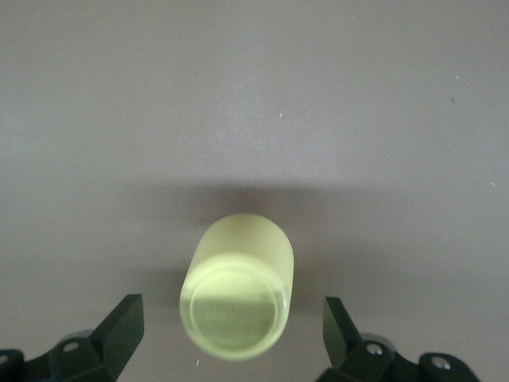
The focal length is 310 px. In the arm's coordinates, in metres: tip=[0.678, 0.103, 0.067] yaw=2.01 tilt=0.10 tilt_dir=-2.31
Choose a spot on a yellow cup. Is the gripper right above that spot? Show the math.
Yellow cup: at (237, 296)
Spot straight below the gripper: (236, 304)
Offset right in the picture ≈ 0.002 m
Offset up in the picture ≈ 0.009 m
Picture right, in the arm's axes = (cos(yaw), sin(yaw)) = (cos(2.01), sin(2.01)) = (-0.425, 0.905)
Picture up, in the arm's axes = (-sin(yaw), cos(yaw)) = (-0.905, -0.425)
Move = offset right * picture right + offset up * picture up = 0.002 * (-0.425, 0.905) + 0.009 * (-0.905, -0.425) = (-0.009, -0.002) m
New position = tip + move = (0.678, 0.103) + (-0.009, -0.002) = (0.669, 0.101) m
Length of the move = sqrt((-0.009)^2 + (-0.002)^2) = 0.009 m
Lined up (within 0.02 m)? 0.009 < 0.02, so yes
